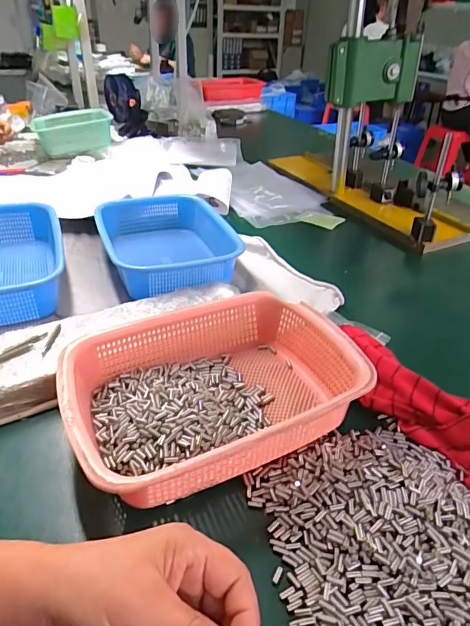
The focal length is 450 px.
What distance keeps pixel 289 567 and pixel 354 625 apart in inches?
2.40

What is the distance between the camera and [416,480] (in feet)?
1.379

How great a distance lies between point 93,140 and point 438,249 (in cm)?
95.9

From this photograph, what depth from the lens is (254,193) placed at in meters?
1.095

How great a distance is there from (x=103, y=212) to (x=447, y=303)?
614mm

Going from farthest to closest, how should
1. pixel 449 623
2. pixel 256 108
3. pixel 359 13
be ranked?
pixel 256 108
pixel 359 13
pixel 449 623

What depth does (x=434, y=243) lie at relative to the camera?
86.1cm

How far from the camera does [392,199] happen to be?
3.328 feet

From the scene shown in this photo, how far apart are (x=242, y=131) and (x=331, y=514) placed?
161.2cm

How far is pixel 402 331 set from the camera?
2.408 ft

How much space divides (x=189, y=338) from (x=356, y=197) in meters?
0.683

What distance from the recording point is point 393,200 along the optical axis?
1015mm

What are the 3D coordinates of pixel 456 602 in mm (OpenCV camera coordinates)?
(167, 218, 341)

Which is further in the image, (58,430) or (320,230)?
(320,230)

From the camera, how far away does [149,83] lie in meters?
1.574

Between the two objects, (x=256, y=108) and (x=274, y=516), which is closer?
(x=274, y=516)

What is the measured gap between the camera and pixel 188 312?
1.812 ft

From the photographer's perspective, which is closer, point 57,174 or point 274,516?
point 274,516

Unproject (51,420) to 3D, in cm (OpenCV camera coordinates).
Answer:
(-20.2, 11.8, 49.6)

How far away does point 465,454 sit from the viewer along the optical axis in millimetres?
454

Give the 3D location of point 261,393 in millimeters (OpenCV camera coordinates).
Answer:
(31, 93, 525)

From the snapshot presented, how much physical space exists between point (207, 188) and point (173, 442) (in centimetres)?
75.7

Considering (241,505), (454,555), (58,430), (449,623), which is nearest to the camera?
(449,623)
